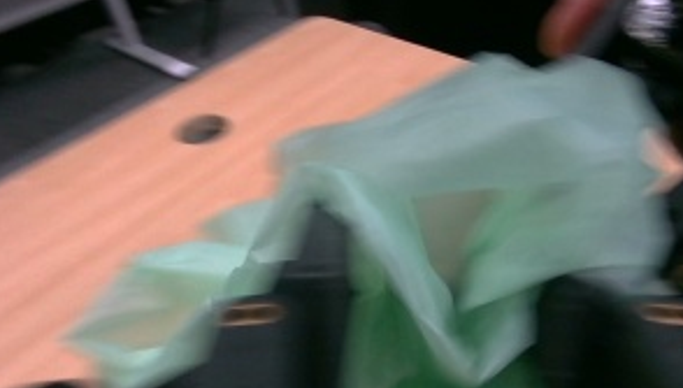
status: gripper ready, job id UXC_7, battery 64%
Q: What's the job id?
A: It's UXC_7.
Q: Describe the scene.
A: A blurry, thin green plastic bag or sheet is in front of the camera, beside dark gripper parts. Behind it is a light wood-coloured table with a round hole in its top. The floor beyond is dark grey, with a pale metal table leg on it.
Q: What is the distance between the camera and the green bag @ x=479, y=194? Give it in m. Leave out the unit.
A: 0.101
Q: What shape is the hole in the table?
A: The hole is round.
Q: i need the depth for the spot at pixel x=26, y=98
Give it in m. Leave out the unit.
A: 1.905
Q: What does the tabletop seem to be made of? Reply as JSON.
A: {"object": "tabletop", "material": "wood or wood laminate"}
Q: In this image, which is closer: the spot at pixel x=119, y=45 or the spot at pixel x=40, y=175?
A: spot at pixel x=40, y=175
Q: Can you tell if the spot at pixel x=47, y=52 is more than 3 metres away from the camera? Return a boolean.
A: false
